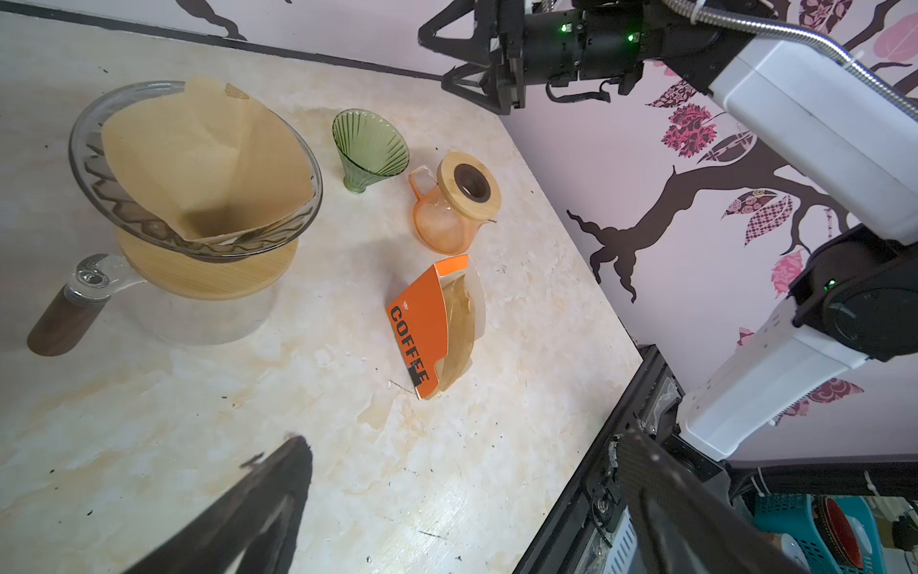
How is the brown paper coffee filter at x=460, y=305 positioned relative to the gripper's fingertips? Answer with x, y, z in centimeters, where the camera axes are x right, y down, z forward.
[-0.3, -1.8, 25.0]

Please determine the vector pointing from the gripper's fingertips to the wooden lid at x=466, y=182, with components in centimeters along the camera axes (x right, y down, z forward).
[0.4, -17.2, 36.3]

